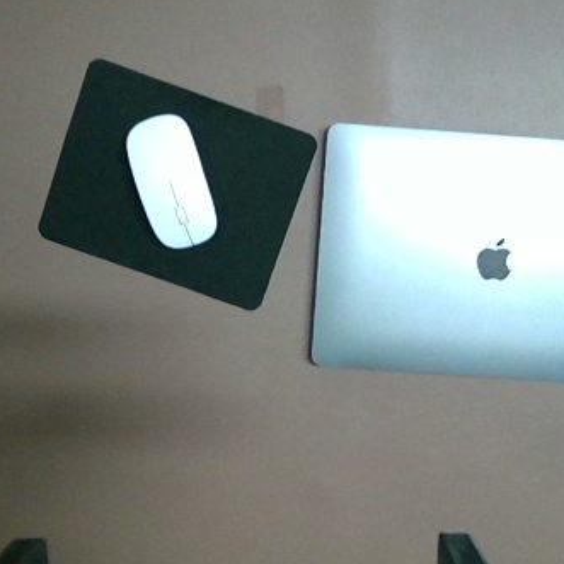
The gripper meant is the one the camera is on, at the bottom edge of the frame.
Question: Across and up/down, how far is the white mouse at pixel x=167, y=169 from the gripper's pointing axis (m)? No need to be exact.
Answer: Left 0.09 m / up 0.14 m.

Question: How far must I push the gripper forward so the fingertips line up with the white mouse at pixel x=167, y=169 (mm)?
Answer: 399 mm.

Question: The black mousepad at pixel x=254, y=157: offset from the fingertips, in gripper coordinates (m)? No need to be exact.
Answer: Left 0.02 m / up 0.15 m / forward 0.42 m.

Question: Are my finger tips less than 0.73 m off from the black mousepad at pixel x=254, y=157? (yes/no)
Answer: Yes.

